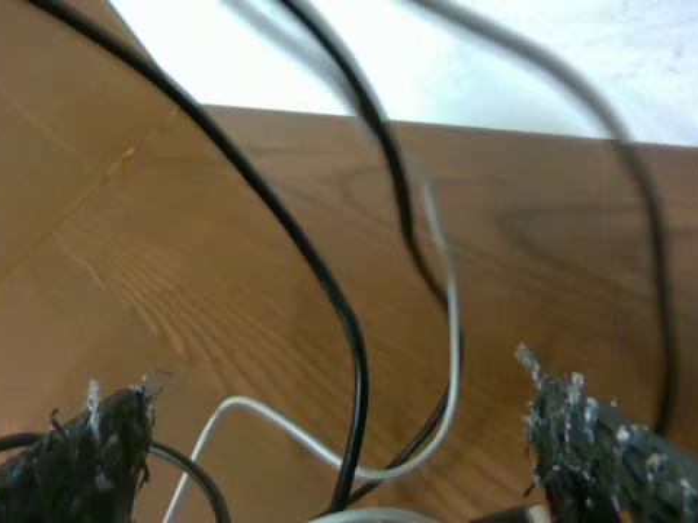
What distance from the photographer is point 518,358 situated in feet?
1.055

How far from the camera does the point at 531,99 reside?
1.381 ft

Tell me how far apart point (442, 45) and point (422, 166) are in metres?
0.113

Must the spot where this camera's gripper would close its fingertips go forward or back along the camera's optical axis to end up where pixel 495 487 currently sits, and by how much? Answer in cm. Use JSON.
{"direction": "forward", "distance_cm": 18.3}

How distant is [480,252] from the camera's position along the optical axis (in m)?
0.390

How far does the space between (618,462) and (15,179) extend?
2.981ft

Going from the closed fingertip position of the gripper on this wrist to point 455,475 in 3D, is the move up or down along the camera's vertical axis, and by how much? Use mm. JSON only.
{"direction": "down", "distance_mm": 96}

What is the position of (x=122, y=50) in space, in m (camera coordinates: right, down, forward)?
(-0.393, -0.368, 0.796)

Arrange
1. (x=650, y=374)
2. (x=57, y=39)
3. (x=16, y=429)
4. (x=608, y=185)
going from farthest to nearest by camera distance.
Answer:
(x=57, y=39) > (x=16, y=429) > (x=608, y=185) > (x=650, y=374)

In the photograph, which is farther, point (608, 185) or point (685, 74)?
point (608, 185)

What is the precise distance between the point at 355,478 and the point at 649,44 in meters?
0.356

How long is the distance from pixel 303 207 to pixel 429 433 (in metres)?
0.296

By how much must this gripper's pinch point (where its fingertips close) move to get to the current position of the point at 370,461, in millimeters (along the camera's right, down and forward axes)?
(19, 100, 222)

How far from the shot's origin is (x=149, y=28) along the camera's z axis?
75.3 cm

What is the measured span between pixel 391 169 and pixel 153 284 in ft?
1.024

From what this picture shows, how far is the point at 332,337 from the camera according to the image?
396 millimetres

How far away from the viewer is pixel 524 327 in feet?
1.093

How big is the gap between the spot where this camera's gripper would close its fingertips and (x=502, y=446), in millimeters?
232

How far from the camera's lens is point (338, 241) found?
0.469 m

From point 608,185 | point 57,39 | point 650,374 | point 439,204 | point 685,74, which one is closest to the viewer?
point 650,374

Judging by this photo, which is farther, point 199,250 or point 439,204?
point 199,250

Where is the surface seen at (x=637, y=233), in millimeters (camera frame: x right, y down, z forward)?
(205, -20, 343)

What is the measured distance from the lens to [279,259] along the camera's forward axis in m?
0.487

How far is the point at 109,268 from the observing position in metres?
0.627

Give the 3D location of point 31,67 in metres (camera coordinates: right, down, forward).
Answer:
(-0.504, -0.308, 0.718)

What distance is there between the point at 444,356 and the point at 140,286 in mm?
394
